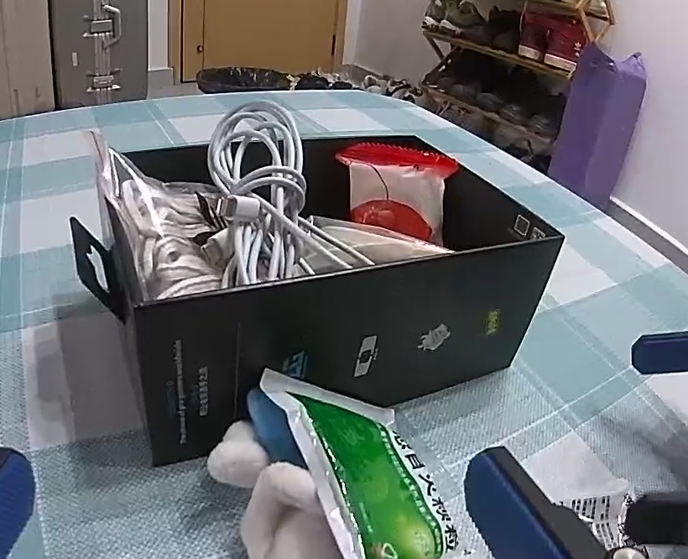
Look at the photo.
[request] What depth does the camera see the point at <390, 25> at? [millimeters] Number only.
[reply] 2323
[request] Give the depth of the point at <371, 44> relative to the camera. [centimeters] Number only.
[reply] 249.3
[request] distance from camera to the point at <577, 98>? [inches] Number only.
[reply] 51.2
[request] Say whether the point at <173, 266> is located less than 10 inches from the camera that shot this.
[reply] Yes.
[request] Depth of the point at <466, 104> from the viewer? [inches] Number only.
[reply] 67.4
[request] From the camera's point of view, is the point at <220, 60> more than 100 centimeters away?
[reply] Yes.
